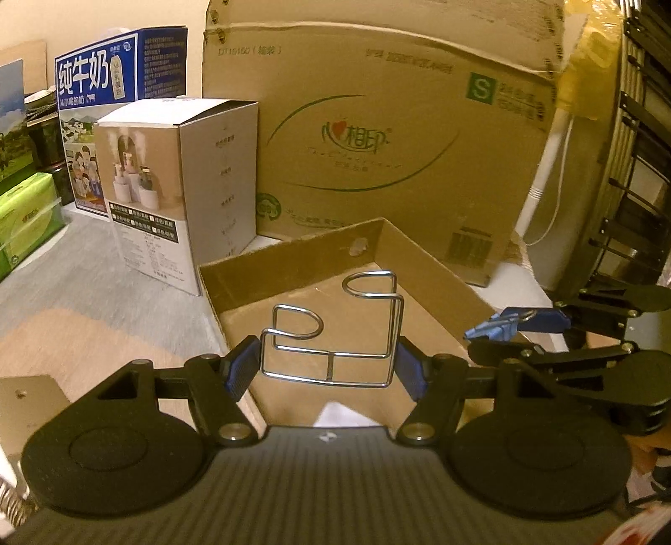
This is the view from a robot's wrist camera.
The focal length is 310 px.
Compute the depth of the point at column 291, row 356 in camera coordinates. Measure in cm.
26.7 cm.
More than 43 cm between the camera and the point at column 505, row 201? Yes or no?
No.
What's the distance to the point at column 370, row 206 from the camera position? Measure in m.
0.351 m.
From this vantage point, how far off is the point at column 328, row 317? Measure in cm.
30.9 cm.
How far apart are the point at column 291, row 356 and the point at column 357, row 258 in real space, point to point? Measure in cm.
14.6 cm.
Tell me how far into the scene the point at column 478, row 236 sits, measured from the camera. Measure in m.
0.340 m.
